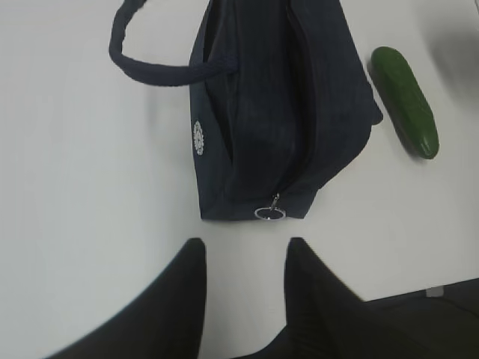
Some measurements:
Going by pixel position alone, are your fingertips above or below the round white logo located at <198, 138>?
In the photo, the fingertips are below the round white logo located at <198, 138>.
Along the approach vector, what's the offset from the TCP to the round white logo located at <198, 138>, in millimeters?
Along the gripper's pointing direction, the round white logo located at <198, 138> lies ahead of the fingertips by 271 millimeters.
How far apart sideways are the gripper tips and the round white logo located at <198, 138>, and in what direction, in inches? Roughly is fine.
The arm's lateral step to align the jaws with the round white logo located at <198, 138> is 2 inches left.
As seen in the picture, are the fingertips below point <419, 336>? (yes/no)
No.
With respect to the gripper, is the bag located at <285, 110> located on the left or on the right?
With the gripper as reference, the bag located at <285, 110> sits to the right.
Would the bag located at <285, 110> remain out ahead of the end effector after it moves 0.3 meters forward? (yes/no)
No.
